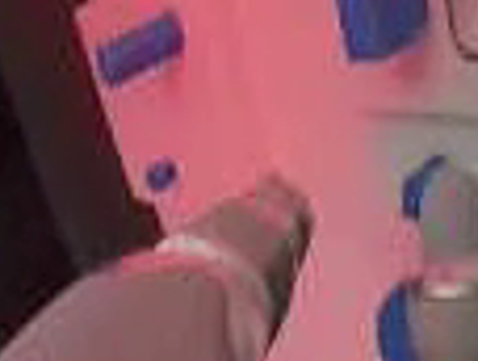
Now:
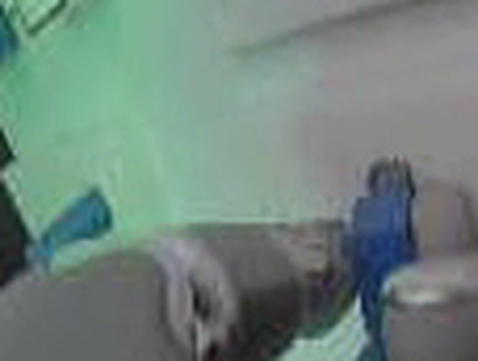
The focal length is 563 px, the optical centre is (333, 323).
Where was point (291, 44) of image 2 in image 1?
out of view
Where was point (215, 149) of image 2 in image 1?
out of view
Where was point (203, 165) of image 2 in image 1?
out of view
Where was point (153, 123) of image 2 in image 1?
out of view
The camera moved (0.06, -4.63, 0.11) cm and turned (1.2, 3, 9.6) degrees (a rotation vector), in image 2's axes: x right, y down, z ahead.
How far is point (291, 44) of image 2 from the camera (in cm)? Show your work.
Match in image 1: out of view, so can't triangulate
Depth by eye: about 13.8 cm
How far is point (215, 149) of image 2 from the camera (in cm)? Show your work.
Match in image 1: out of view, so can't triangulate
Depth by eye: about 17.8 cm
